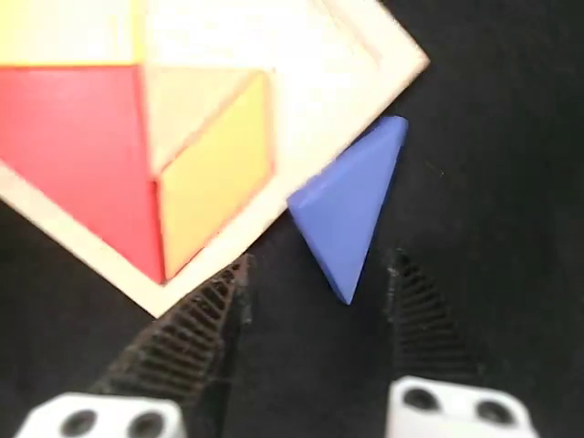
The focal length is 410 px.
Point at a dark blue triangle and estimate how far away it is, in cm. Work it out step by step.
Location: (335, 209)
Edges: (303, 188), (378, 212)
Size in the image = √((378 − 303)² + (212 − 188)²) = 79 px
True size ≈ 2.8 cm
Distance from the camera = focal length × true size / size in the image = 410 × 2.8 / 79 = 14.5 cm
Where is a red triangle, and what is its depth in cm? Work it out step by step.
Location: (74, 137)
Edges: (28, 181), (148, 167)
Size in the image = √((148 − 28)² + (181 − 167)²) = 121 px
True size ≈ 3.8 cm
Distance from the camera = focal length × true size / size in the image = 410 × 3.8 / 121 = 12.9 cm
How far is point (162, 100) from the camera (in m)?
0.132
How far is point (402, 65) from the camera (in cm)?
13.3
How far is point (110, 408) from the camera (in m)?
0.074
